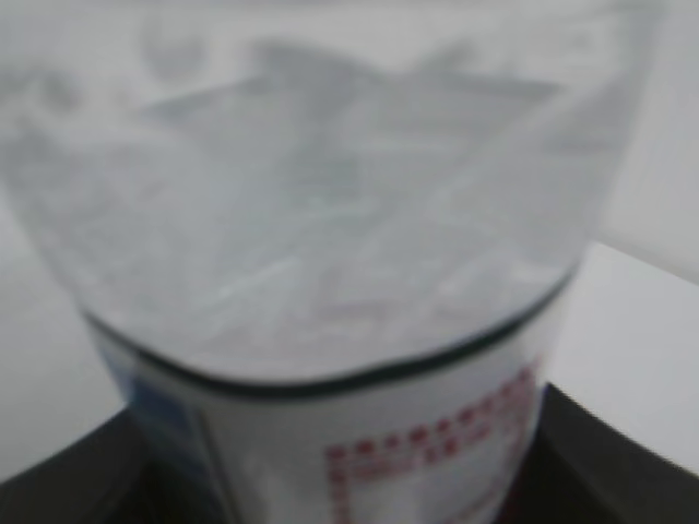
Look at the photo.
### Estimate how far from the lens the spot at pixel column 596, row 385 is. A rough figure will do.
12 inches

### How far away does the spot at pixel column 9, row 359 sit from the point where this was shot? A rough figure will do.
11 inches

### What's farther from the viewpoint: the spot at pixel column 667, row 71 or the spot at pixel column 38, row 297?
the spot at pixel column 667, row 71

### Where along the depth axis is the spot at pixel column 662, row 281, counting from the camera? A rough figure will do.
16 inches

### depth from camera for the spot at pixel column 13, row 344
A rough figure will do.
11 inches

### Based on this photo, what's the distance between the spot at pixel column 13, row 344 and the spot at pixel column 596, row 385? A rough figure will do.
13 inches

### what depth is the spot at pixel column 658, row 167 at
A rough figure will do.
16 inches

